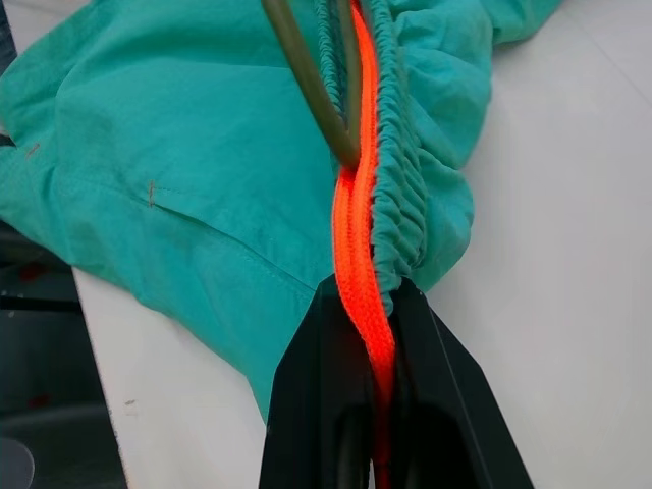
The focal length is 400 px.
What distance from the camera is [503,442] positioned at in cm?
5.7

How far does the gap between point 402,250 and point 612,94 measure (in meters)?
0.288

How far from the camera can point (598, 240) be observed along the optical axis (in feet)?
0.765

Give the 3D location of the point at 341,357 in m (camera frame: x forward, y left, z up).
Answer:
(0.062, -0.003, -0.017)

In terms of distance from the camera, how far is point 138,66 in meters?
0.201

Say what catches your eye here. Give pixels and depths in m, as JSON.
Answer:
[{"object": "orange drawstring", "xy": [357, 205], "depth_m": 0.071}]

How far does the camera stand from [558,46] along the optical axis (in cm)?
28.3

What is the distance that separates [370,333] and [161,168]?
0.144 meters

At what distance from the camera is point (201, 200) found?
16.3cm

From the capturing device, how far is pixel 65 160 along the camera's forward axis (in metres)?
0.202

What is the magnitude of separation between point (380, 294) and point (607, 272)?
0.221 metres

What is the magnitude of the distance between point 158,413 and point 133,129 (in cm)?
13.7

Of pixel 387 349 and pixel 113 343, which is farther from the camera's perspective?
pixel 113 343

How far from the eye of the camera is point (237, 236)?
0.495ft

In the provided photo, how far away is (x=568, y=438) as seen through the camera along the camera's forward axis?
19.7 cm

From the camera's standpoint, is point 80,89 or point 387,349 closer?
point 387,349

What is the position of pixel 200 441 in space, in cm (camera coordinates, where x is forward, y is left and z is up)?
(19.3, 5.8, -9.5)

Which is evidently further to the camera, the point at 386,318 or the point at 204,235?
the point at 204,235
